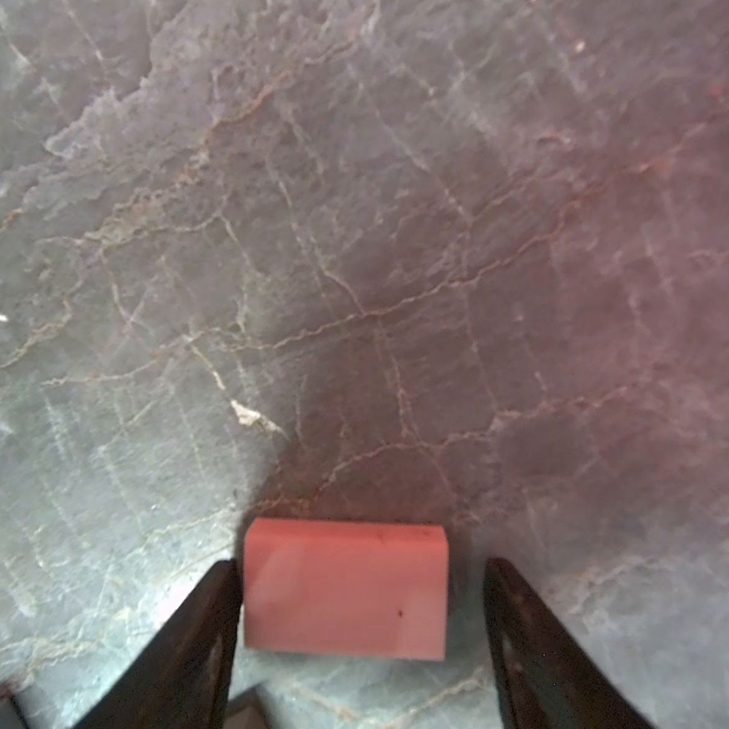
Q: What's the depth to the pink eraser at (344, 585)? Give it in cm.
A: approximately 9.0 cm
Q: Compute the real length of the pink eraser at (344, 585). Give it in cm.
A: approximately 4.4 cm
